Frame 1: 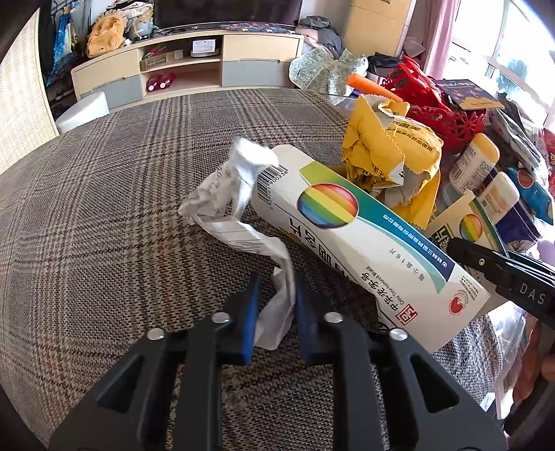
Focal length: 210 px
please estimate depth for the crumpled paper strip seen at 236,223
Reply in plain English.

About 10.9 centimeters.

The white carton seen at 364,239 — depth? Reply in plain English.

9.3 centimeters from the camera.

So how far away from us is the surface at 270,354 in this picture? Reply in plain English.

About 10.5 centimeters from the camera.

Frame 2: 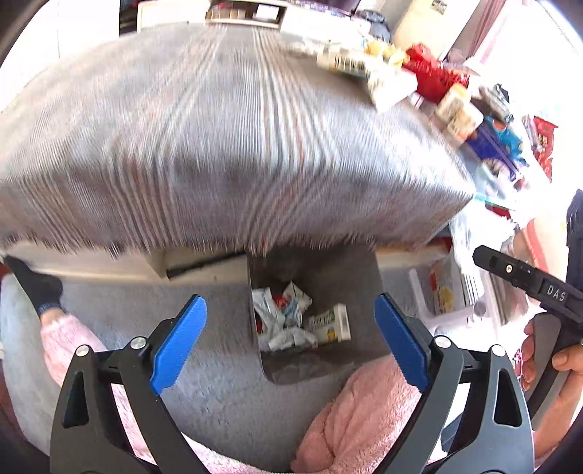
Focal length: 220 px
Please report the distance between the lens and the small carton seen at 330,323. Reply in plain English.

I'd estimate 39.4 centimeters.

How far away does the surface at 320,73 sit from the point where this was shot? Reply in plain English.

I'd say 26.5 centimeters.

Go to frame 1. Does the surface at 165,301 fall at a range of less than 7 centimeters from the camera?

nope

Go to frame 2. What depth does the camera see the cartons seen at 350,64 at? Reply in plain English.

Close to 24.3 centimeters.

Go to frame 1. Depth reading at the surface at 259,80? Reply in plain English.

Roughly 112.6 centimeters.

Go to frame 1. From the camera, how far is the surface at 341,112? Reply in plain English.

About 30.2 centimeters.

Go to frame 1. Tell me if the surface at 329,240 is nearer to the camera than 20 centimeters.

yep

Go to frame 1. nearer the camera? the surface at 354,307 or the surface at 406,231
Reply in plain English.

The nearer one is the surface at 406,231.

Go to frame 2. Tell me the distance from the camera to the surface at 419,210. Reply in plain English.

It's roughly 24.8 centimeters from the lens.

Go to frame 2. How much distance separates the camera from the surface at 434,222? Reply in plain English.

Depth: 28.7 centimeters.

